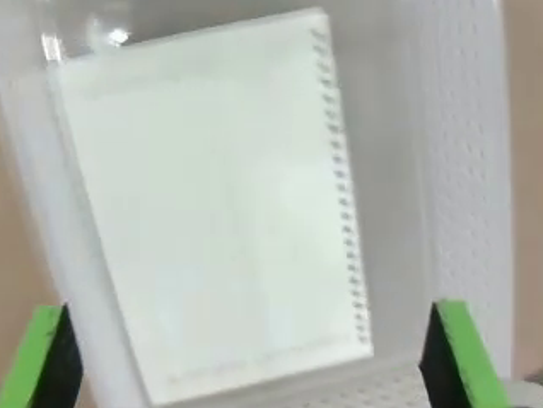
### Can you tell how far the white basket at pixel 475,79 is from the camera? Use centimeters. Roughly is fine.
27 cm

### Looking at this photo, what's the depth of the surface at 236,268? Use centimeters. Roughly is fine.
34 cm

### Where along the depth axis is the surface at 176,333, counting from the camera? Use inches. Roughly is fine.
14 in

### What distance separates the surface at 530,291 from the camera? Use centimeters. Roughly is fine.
40 cm

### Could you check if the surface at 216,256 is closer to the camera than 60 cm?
yes

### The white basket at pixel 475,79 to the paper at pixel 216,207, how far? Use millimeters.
148 mm

